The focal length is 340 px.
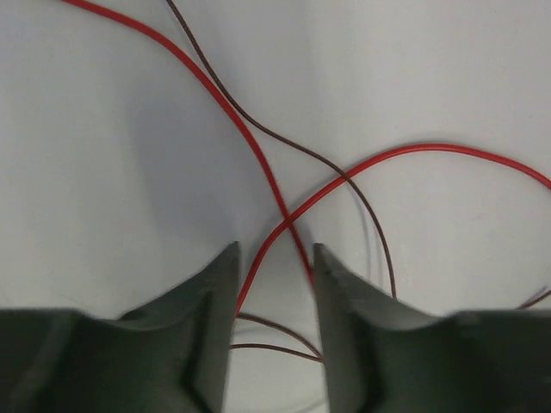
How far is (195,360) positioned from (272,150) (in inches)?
3.78

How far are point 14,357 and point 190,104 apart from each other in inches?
4.78

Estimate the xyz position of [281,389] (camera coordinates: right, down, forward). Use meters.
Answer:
(0.001, 0.093, 0.173)

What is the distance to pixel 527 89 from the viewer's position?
0.15 m

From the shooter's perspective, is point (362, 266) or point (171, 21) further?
point (362, 266)

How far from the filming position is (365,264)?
0.526 ft

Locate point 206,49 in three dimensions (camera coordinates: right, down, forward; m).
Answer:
(-0.029, -0.064, 0.133)

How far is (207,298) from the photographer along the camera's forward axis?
0.09 meters

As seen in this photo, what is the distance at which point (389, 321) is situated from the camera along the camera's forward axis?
6.4cm

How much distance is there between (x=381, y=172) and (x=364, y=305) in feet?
0.28

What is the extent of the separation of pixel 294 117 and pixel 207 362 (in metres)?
0.10

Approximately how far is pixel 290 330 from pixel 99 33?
6.02 inches

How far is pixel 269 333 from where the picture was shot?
0.17 m

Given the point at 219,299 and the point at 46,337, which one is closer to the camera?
the point at 46,337

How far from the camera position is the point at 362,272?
6.36 inches

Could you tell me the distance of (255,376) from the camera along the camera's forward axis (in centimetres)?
17.0

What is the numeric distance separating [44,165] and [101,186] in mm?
24

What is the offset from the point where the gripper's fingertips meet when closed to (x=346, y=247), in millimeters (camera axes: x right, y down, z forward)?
(34, 0, 8)

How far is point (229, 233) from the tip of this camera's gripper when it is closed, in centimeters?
2.1

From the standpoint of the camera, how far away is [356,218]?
0.507ft

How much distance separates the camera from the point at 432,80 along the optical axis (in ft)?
0.47

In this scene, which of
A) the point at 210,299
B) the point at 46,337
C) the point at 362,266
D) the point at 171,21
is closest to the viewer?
the point at 46,337

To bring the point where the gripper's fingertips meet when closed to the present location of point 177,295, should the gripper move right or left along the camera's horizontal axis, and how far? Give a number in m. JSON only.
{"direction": "left", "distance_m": 0.024}

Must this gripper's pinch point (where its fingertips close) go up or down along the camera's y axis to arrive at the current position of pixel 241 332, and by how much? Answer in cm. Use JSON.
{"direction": "down", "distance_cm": 4.3}

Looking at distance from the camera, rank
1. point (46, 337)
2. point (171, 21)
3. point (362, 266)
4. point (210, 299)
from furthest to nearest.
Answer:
point (362, 266) → point (171, 21) → point (210, 299) → point (46, 337)

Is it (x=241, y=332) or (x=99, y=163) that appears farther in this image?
(x=241, y=332)

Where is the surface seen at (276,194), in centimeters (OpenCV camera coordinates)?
(-0.1, -0.6, 14.7)
